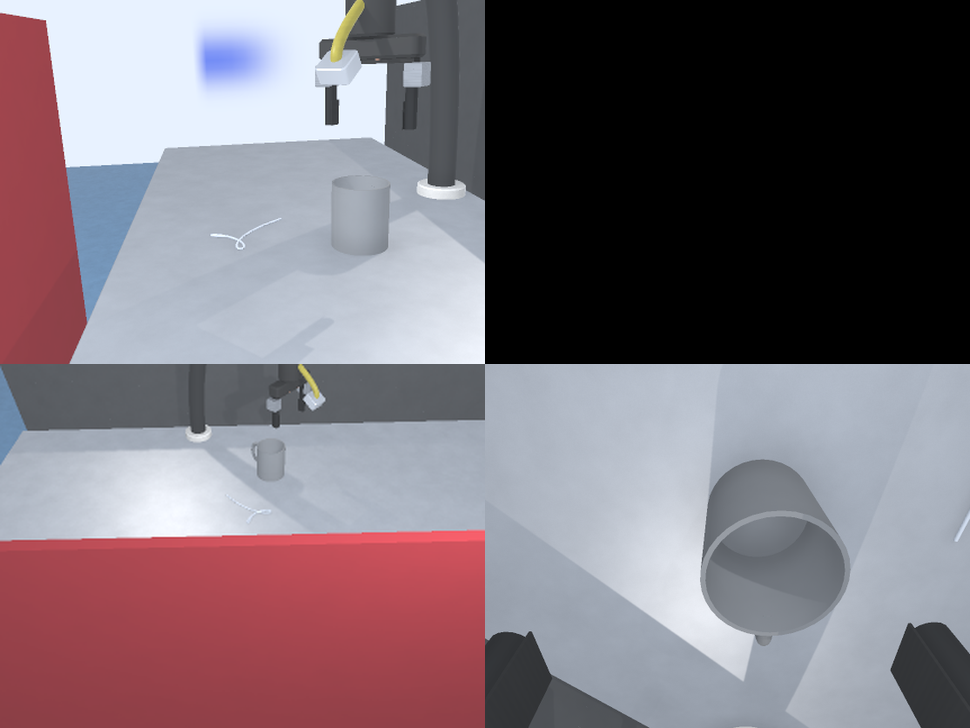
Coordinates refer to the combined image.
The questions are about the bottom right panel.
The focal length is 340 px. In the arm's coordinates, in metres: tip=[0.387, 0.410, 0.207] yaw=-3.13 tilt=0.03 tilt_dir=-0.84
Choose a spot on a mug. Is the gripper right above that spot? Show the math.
Mug: pixel (769, 553)
Where the gripper would land: (722, 466)
Error right in the image ≈ 0.039 m
Error up in the image ≈ -0.071 m
Image right, in the arm's axes = (cos(yaw), sin(yaw)) = (cos(-3.13), sin(-3.13)) = (-1.000, -0.012)
Image up, in the arm's axes = (-sin(yaw), cos(yaw)) = (0.012, -1.000)
Move = error right · image right + error up · image up = 0.039 · (-1.000, -0.012) + (-0.071) · (0.012, -1.000) = (-0.040, 0.071) m
Goal = tip + move = (0.387, 0.410) + (-0.040, 0.071) = (0.347, 0.481) m
Distance to move = √((-0.040)² + 0.071²) = 0.081 m
Lined up (within 0.02 m)? 0.081 ≥ 0.02, so no
